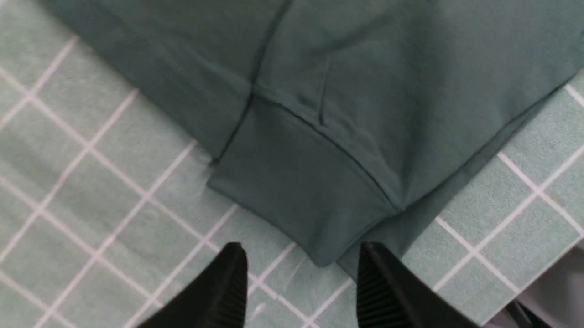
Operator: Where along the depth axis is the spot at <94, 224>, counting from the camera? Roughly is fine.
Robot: Roughly 24 cm from the viewpoint.
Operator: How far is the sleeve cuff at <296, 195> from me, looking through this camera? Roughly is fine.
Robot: Somewhere near 24 cm.
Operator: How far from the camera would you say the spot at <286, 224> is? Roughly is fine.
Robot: Roughly 23 cm.
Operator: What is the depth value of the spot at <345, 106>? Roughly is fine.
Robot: 23 cm or so.
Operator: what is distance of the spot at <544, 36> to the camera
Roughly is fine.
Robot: About 22 cm from the camera.
